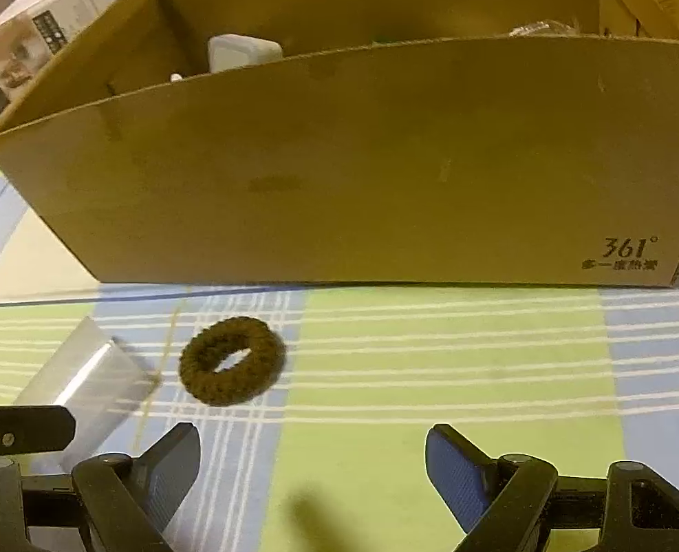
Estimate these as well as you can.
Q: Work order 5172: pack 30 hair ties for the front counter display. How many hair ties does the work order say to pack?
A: 30 hair ties
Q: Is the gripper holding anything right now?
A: No, its jaws are open with nothing between them.
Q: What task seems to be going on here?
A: Possibly picking up small items to put away
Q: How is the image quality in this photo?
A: The picture is somewhat soft and grainy, with a yellowish tint, but the main objects are easy to make out.
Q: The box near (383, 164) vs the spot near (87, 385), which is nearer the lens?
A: The box is nearer.
